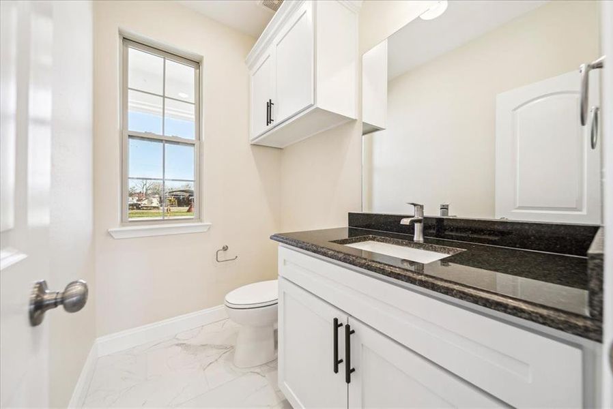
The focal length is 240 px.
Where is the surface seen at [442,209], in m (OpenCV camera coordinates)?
(0.70, 0.03, 1.22)

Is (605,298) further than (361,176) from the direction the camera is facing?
No

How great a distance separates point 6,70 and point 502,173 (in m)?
1.45

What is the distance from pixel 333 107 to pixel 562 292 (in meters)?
1.37

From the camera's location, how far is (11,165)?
13.7 inches

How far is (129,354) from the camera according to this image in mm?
1729

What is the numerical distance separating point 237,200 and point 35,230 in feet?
6.19

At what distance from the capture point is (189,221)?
214cm

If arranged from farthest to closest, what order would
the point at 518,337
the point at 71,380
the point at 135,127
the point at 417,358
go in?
the point at 135,127
the point at 71,380
the point at 417,358
the point at 518,337

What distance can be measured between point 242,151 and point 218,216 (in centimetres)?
66

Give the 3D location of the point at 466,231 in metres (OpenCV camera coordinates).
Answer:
(0.73, 0.12, 1.10)

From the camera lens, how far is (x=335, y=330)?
88 centimetres

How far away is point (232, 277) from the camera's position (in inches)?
90.0

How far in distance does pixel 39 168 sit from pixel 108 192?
5.30 ft

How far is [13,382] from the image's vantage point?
13.1 inches

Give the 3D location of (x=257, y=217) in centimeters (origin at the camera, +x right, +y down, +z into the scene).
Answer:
(-49, 13, 242)

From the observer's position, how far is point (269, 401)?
1.32m

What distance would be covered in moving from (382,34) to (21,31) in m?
1.70

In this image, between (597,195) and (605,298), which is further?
(597,195)

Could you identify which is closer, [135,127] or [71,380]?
[71,380]

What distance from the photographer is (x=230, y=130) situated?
2236 mm

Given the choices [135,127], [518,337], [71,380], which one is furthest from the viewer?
[135,127]

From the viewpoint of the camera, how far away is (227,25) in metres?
2.21
